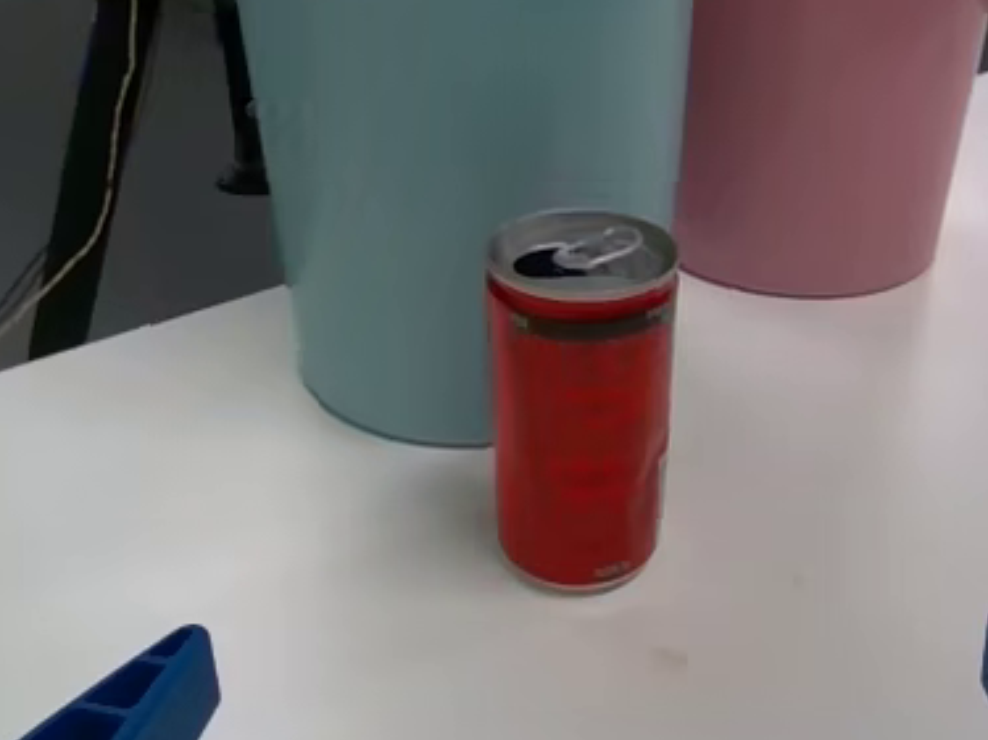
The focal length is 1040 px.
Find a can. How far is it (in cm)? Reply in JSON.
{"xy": [583, 398], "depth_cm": 27.3}
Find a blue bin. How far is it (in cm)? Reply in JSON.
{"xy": [451, 61], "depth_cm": 29.5}
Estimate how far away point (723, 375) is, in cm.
42.2
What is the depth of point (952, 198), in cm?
58.5
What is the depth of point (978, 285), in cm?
49.6
